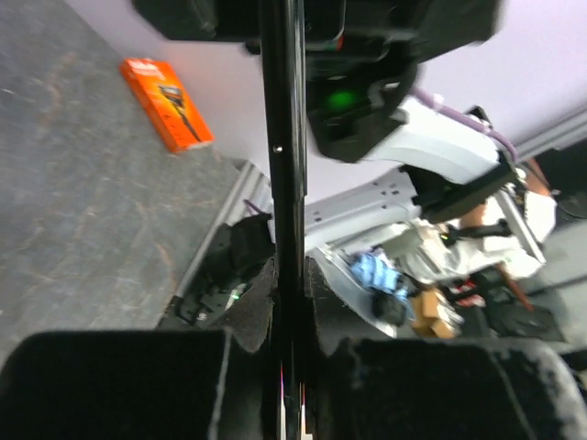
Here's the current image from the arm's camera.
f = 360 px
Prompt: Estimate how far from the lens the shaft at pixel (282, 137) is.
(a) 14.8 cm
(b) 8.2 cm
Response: (b) 8.2 cm

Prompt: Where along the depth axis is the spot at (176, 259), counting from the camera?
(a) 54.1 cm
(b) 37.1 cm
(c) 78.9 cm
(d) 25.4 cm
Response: (a) 54.1 cm

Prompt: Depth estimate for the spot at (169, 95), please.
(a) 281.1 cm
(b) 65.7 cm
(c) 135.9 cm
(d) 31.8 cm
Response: (b) 65.7 cm

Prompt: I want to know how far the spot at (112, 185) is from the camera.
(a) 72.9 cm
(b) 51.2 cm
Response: (b) 51.2 cm

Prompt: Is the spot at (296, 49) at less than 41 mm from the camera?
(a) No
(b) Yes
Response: (a) No

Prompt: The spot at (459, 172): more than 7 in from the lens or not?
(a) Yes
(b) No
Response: (a) Yes

